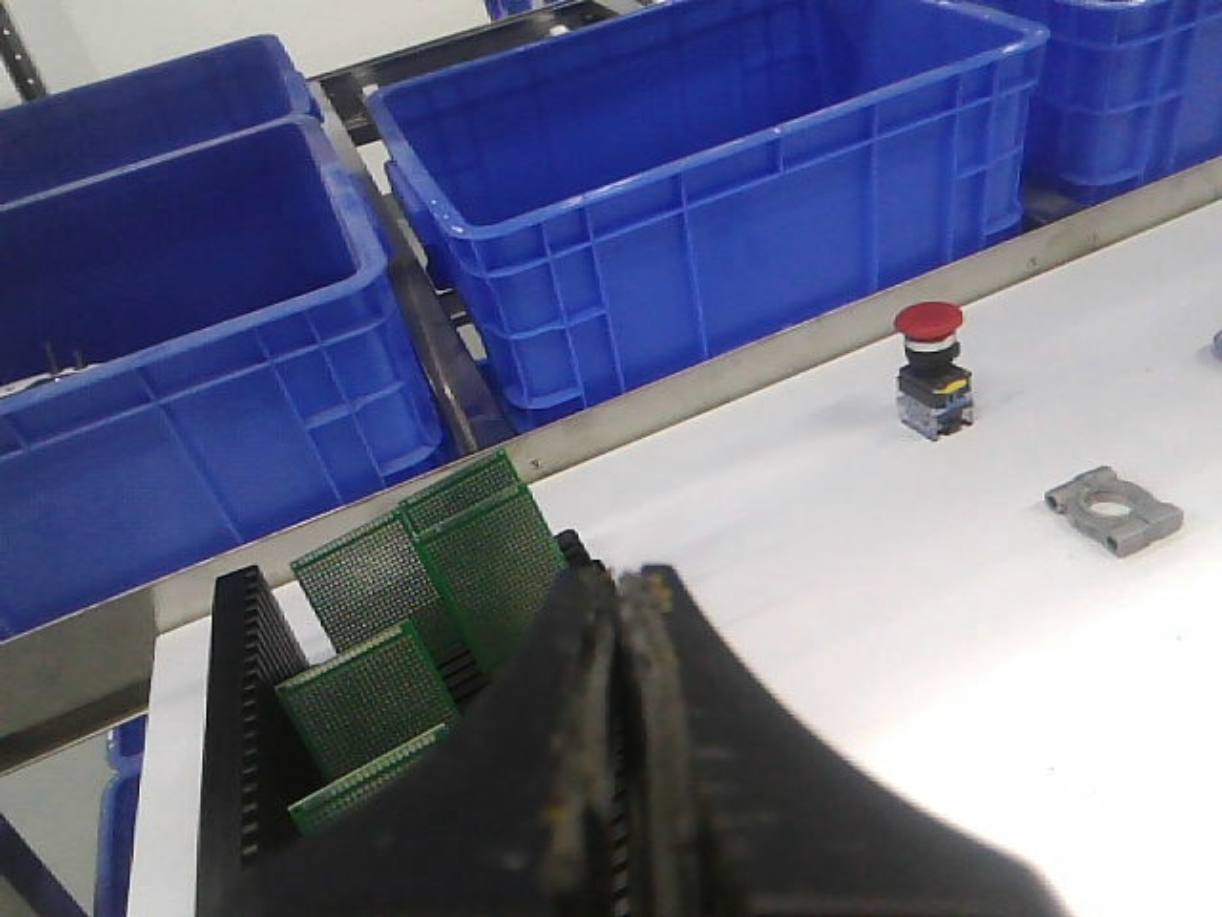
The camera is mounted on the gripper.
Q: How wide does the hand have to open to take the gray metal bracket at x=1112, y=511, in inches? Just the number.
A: 2.0
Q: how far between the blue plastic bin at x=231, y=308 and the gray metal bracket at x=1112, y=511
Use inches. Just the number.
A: 27.4
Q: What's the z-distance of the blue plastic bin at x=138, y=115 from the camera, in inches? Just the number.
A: 39.0
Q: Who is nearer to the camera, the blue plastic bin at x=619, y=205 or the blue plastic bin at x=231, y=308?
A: blue plastic bin at x=619, y=205
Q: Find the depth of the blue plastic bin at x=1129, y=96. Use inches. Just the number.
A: 27.0
